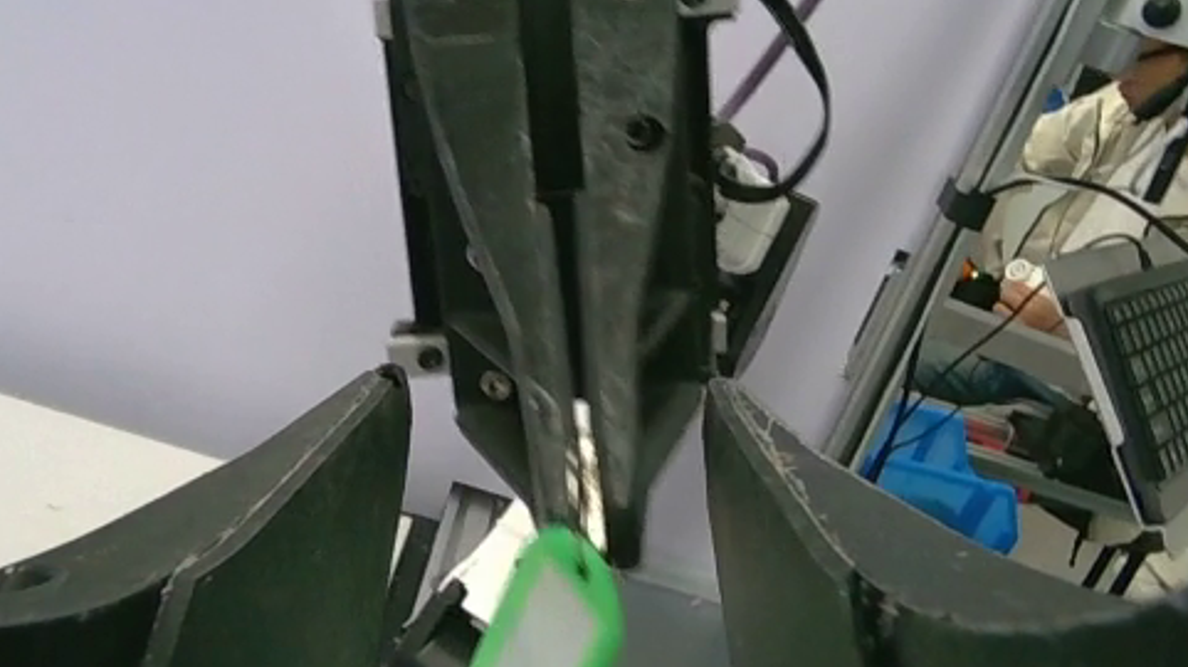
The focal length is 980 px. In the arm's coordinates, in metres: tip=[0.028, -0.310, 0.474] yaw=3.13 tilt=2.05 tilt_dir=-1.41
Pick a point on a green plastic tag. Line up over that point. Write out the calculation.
Green plastic tag: at (547, 653)
Spot straight below the gripper: (527, 455)
Offset right in the picture ≈ 0.010 m
Offset up in the picture ≈ -0.022 m
Picture right, in the arm's axes = (cos(yaw), sin(yaw)) = (cos(3.13), sin(3.13)) = (-1.000, 0.012)
Picture up, in the arm's axes = (-sin(yaw), cos(yaw)) = (-0.012, -1.000)
Move = offset right * picture right + offset up * picture up = 0.010 * (-1.000, 0.012) + (-0.022) * (-0.012, -1.000) = (-0.010, 0.022) m
Target = tip + move = (0.028, -0.310) + (-0.010, 0.022) = (0.018, -0.288) m
Distance to move = sqrt((-0.010)^2 + 0.022^2) = 0.024 m
Lined up before the move (within 0.02 m)? 0.024 >= 0.02, so no
